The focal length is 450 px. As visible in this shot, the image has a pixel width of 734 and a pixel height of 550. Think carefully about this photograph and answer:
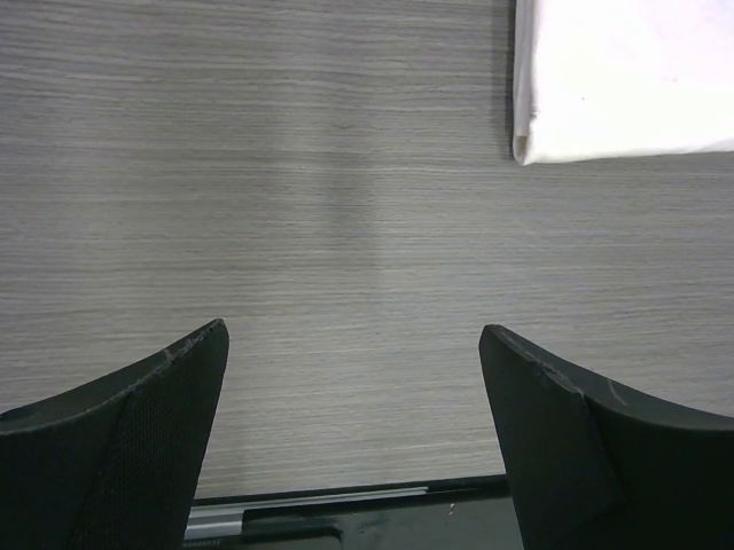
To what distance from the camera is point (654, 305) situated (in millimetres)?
331

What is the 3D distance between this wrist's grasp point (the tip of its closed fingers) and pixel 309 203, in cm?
14.5

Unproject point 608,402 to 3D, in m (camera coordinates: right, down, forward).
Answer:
(0.043, 0.023, 0.080)

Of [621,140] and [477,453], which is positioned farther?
[477,453]

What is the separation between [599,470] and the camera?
78 mm

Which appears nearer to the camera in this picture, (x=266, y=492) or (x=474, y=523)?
(x=266, y=492)

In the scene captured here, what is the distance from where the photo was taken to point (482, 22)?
270 mm

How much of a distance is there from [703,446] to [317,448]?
284 mm

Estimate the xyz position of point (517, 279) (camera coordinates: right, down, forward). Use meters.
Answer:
(0.103, 0.001, 0.309)

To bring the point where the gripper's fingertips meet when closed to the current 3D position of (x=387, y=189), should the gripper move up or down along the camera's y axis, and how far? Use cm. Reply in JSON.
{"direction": "up", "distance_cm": 7.3}

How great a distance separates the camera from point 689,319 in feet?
1.111

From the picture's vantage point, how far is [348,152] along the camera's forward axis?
0.896ft

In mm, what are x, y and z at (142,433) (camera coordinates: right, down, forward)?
(-45, 31, 89)

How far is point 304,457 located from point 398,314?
0.119 m

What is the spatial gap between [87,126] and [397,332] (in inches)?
8.67

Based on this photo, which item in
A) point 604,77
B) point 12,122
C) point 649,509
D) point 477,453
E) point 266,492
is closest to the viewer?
point 649,509

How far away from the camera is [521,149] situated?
0.281 m

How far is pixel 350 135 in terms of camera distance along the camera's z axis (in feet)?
0.890

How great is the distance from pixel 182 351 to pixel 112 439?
0.120ft

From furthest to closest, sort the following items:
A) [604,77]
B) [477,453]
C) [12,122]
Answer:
[477,453] > [604,77] > [12,122]

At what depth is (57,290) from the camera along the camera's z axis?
0.262 metres

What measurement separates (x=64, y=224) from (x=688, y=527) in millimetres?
299

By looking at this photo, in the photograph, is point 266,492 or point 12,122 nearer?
point 12,122

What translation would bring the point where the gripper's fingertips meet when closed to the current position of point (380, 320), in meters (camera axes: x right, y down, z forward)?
(0.011, 0.010, 0.149)

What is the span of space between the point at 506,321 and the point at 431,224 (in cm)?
8.9

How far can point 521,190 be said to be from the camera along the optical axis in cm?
29.6

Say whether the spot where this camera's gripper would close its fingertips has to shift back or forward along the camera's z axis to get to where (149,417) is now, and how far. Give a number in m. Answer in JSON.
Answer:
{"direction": "back", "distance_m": 0.057}
